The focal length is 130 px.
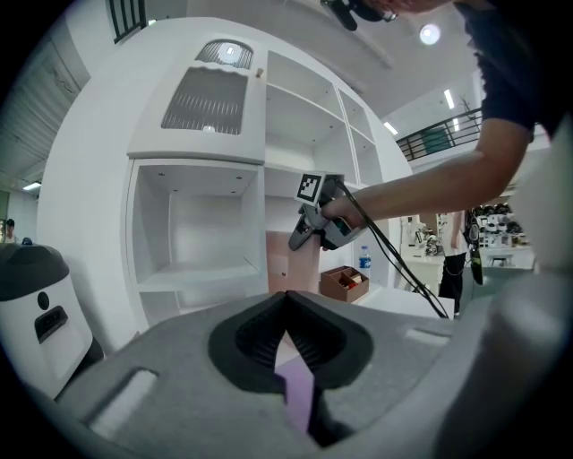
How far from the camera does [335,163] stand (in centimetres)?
57.8

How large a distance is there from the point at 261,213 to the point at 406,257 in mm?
1608

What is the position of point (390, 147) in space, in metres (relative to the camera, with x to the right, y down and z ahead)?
(1.369, -1.056, 1.382)

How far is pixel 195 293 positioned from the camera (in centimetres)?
43.1

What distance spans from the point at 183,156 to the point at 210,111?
13.0 cm

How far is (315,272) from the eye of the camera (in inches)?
12.14

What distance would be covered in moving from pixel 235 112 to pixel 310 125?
40.3 centimetres

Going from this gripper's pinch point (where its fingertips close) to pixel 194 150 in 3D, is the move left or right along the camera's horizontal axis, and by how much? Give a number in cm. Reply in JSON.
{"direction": "left", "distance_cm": 18.8}

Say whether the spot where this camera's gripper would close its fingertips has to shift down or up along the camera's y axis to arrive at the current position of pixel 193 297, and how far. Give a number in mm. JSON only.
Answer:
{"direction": "down", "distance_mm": 217}

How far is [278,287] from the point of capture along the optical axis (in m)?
0.374

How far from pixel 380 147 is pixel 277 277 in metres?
1.680

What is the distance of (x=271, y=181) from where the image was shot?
1.316 ft

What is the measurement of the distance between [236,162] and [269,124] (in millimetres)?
398

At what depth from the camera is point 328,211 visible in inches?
9.49

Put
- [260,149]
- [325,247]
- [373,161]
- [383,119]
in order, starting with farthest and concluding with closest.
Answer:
1. [383,119]
2. [373,161]
3. [325,247]
4. [260,149]

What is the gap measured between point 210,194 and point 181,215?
136 millimetres

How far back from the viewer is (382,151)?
119.9 centimetres

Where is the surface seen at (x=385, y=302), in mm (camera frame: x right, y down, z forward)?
(446, 345, 490)

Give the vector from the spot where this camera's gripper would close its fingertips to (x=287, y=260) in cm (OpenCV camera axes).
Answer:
(-0.7, 3.5, 24.3)

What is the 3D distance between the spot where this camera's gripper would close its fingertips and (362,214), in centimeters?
14.7

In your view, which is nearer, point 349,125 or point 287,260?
point 287,260

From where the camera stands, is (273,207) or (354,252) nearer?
(273,207)

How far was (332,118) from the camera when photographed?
1.559 feet

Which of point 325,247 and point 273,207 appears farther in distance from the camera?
point 273,207

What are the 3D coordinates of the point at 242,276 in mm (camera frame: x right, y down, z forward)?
(-94, 104, 265)

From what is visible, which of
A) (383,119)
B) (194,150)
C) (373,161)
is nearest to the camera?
(194,150)

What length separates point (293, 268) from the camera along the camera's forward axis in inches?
13.31
